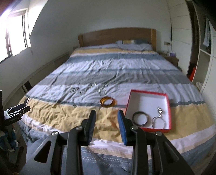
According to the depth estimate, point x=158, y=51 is 155.7 centimetres from the camera.
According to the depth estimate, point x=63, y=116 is 38.3 centimetres from the camera.
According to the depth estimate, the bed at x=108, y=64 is 86.9 centimetres from the camera.
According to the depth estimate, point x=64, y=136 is 6.4 centimetres from the camera.
